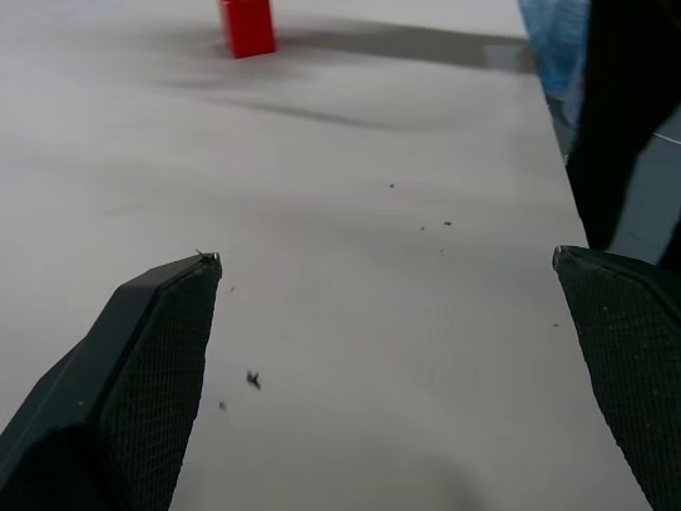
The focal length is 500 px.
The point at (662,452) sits 69mm from the camera.
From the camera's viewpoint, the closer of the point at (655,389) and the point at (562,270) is the point at (655,389).
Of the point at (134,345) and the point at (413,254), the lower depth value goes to the point at (134,345).
